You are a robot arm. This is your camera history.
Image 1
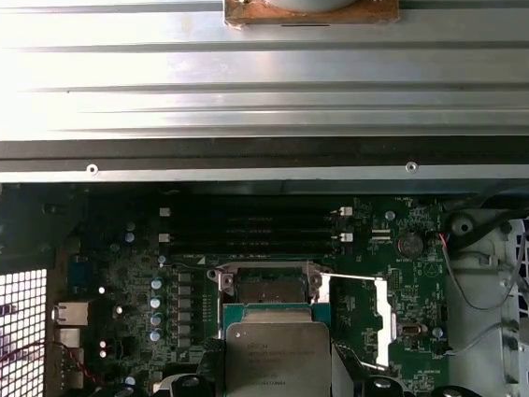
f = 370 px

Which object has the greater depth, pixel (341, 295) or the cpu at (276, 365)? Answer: pixel (341, 295)
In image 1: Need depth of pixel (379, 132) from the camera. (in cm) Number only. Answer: 33.6
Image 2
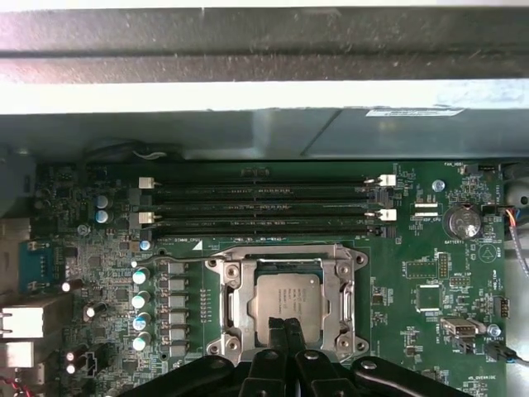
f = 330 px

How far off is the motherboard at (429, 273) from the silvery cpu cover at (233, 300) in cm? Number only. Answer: 12.8
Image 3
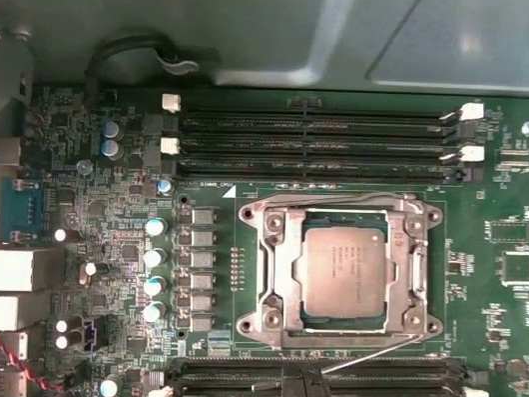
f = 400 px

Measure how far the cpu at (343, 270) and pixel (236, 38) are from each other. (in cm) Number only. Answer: 11.4
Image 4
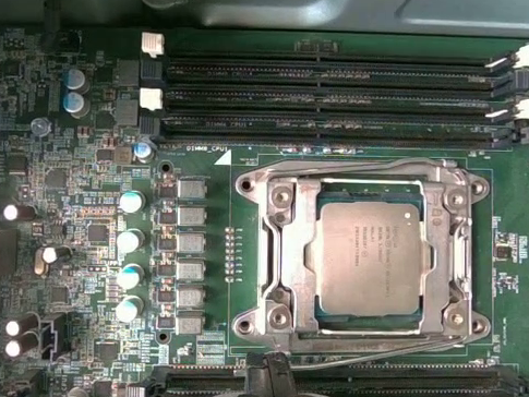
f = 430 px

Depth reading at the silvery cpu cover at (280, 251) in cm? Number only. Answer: 16.8
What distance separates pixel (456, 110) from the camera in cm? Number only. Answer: 17.8
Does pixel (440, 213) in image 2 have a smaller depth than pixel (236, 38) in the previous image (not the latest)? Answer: no
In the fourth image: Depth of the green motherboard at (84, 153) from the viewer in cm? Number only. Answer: 16.6
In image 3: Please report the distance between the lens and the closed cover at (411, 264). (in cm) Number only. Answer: 19.1
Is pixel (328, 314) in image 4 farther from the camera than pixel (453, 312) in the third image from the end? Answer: no
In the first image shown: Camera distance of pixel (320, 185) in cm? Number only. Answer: 26.9
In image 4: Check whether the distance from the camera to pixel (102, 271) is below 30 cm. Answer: yes
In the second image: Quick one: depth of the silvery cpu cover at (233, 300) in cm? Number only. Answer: 20.1
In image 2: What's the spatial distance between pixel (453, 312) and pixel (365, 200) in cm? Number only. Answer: 9.4
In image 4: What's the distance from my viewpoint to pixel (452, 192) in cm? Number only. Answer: 17.3
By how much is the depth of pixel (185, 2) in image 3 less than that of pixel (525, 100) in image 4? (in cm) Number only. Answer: 2.5
